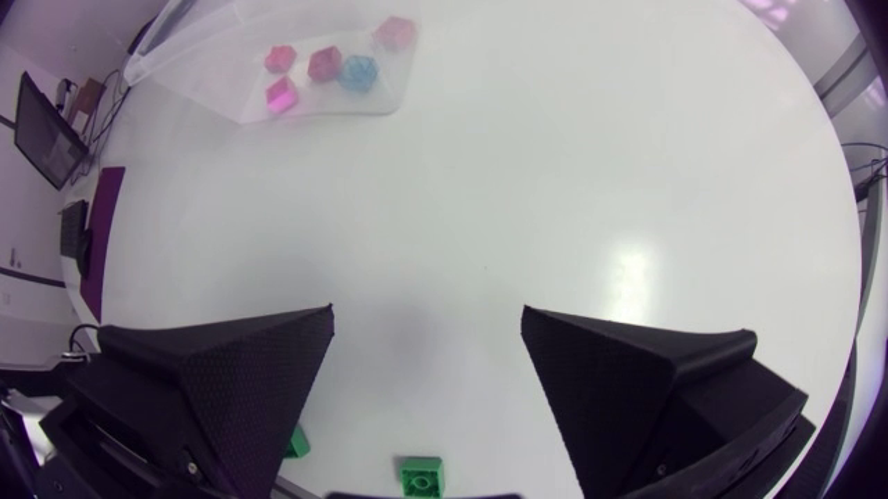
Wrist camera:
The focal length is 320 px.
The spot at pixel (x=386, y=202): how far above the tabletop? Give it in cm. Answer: 0.0 cm
